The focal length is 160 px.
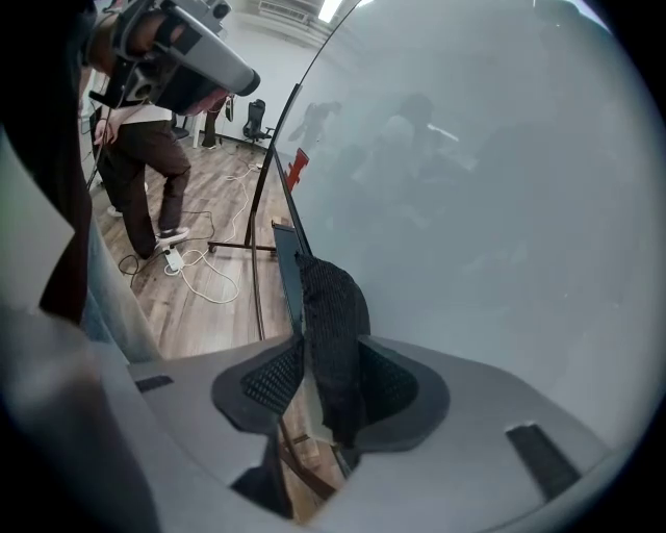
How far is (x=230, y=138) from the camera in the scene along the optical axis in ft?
8.659

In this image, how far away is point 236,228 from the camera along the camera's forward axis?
50.35 inches

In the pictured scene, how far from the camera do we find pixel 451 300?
3.09 inches

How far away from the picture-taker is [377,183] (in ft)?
0.431

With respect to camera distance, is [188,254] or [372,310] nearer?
[372,310]

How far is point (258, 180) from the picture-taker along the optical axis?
0.788 meters

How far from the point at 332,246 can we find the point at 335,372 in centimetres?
12.7

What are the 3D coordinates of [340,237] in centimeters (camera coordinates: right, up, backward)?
(0.9, 2.6, -16.9)

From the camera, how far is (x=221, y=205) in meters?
1.369

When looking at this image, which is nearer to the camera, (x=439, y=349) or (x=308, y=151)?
(x=439, y=349)

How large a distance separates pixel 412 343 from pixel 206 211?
177.6cm

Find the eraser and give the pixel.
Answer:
(333, 302)

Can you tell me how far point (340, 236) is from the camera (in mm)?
169

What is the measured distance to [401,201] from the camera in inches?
4.39

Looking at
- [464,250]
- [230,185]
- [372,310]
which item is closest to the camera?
[464,250]

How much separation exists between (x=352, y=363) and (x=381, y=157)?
0.570 ft

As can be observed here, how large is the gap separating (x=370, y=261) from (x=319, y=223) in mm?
105

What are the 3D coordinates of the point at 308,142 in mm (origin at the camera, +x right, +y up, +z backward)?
(-49, 250, -278)
